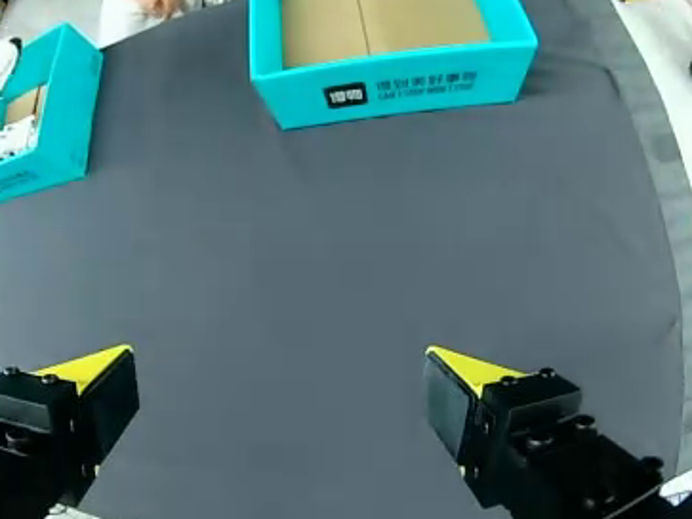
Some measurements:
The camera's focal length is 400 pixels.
Q1. What's the distance to pixel (265,153) from the camera position? In centimeters, please.
A1. ~58.1 cm

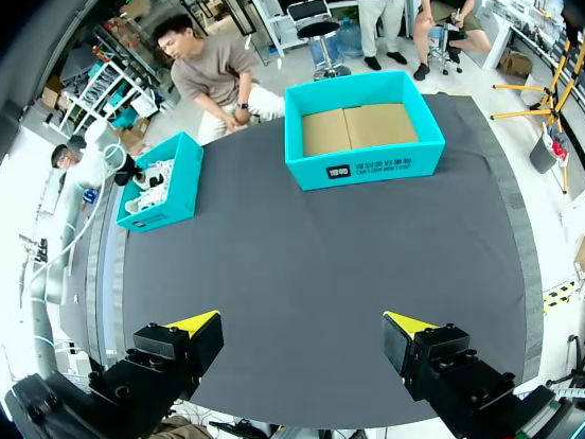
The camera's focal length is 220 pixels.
Q2. What's the distance to pixel (160,138) from the camera position? In centimeters, please.
A2. ~256.0 cm

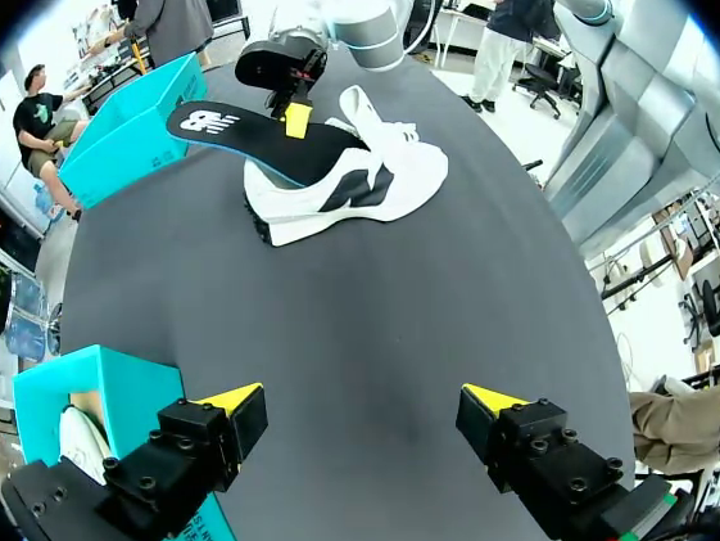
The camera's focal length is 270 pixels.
Q3. What's the distance to pixel (580,336) from the camera position? In centimeters, please.
A3. ~31.2 cm

